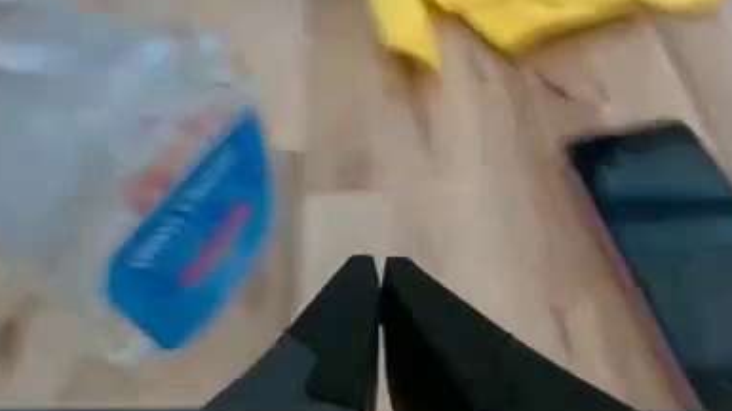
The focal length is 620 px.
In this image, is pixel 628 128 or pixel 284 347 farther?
pixel 628 128

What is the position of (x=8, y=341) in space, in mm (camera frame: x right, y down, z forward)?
(-173, 66, 288)

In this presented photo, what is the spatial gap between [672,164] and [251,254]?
0.225 meters

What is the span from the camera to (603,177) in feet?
1.078

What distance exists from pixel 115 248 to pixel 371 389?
168 mm

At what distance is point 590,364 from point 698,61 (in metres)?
0.217

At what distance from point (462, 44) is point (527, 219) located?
137 millimetres

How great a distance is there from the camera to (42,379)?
27.8 centimetres

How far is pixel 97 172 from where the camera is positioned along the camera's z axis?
187 millimetres

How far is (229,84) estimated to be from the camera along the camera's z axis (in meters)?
0.236

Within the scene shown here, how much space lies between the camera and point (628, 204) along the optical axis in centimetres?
31.9

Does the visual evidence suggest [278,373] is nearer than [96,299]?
Yes

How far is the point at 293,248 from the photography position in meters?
0.317

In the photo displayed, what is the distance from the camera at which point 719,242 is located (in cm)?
30.6

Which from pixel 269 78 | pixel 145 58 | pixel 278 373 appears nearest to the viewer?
pixel 278 373

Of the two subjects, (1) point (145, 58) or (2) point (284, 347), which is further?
(1) point (145, 58)

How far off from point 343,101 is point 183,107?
0.176 metres

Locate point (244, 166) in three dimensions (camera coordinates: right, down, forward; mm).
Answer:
(-52, -17, 257)

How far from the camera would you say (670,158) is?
0.337m

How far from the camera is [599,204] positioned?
31.9 centimetres

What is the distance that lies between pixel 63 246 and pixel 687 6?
40.5 cm

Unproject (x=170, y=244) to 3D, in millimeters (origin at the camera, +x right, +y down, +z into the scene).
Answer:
(-75, 15, 232)

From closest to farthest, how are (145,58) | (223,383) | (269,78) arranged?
1. (145,58)
2. (223,383)
3. (269,78)
